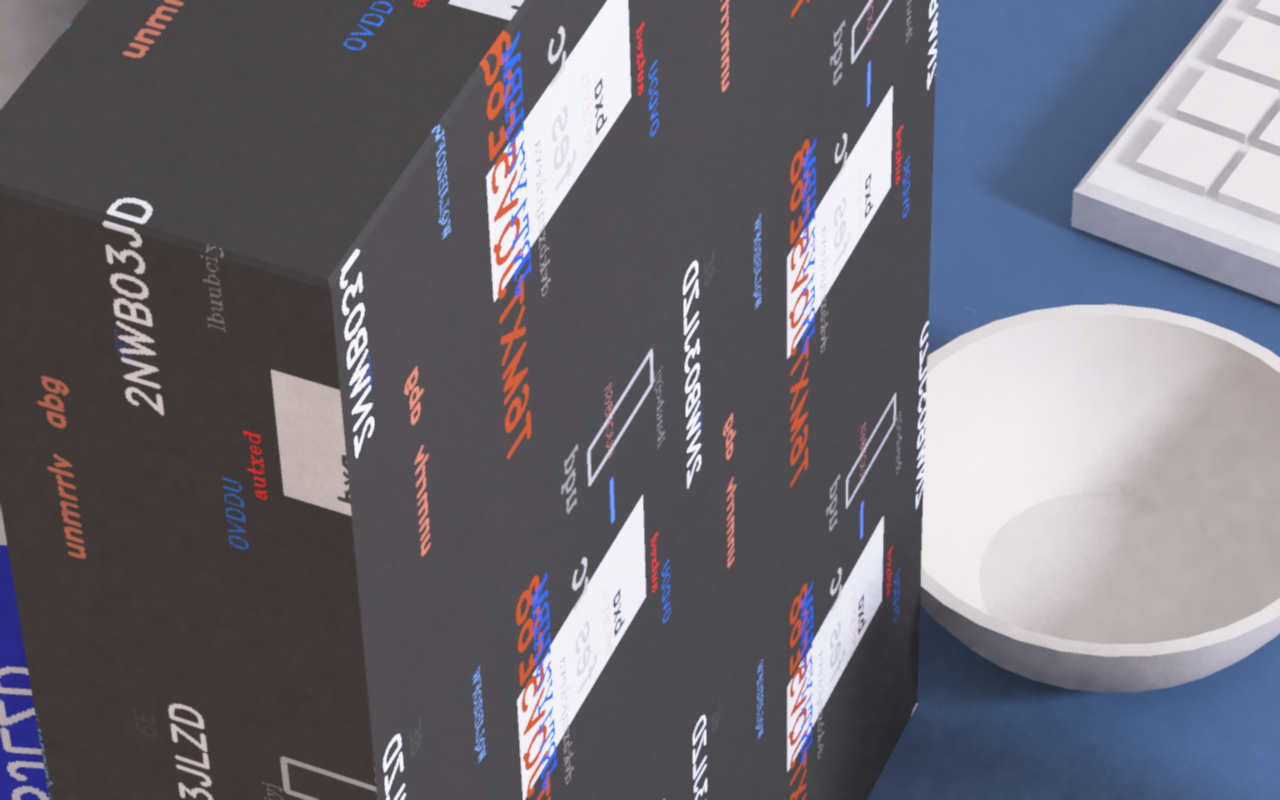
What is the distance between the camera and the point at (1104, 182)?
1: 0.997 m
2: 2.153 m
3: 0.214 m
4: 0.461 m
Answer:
1
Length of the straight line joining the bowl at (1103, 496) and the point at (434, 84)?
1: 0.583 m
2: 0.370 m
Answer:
2
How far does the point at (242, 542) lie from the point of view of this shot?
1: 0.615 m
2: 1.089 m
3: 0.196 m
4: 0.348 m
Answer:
1
